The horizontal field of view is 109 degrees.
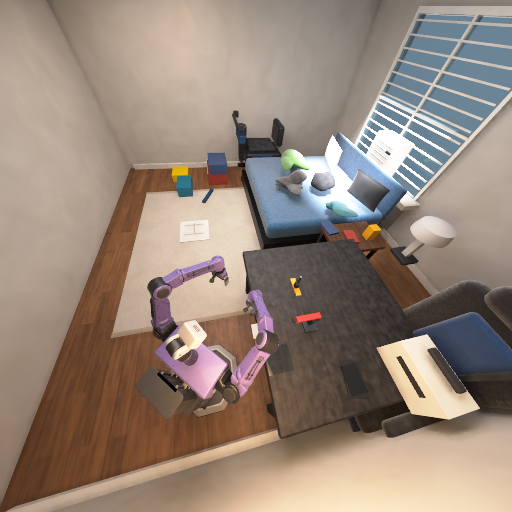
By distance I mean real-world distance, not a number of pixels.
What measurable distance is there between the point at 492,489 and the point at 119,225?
3838 mm

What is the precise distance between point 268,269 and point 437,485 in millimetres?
1291

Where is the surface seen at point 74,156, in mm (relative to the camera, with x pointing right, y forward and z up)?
(-2308, 2280, 1265)

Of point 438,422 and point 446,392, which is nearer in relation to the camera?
point 446,392

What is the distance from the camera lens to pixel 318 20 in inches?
106.00

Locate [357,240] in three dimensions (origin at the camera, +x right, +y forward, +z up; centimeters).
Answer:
(119.1, 210.4, 18.2)

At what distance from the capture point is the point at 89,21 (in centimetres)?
231.6

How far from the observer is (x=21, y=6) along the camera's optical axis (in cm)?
182.1

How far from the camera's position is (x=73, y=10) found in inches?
87.91

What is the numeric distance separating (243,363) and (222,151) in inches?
163.68

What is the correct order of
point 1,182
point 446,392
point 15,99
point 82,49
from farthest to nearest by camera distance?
1. point 82,49
2. point 15,99
3. point 1,182
4. point 446,392

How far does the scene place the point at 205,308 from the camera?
6.958 ft

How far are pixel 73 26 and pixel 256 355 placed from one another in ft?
14.521

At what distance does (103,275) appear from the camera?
7.524 ft

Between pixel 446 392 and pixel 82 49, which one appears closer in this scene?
pixel 446 392

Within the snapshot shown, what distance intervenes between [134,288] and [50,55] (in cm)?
290.1

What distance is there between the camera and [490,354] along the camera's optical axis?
94.9cm

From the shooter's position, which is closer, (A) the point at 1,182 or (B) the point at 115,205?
(A) the point at 1,182

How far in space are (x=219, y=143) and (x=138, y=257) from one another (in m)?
2.826

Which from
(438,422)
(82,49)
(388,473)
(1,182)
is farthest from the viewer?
(82,49)

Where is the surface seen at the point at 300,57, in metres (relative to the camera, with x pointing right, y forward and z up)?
(0.737, 2.969, 3.287)

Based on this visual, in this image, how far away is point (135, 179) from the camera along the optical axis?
140.19 inches

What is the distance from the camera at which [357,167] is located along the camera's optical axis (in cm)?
291.5
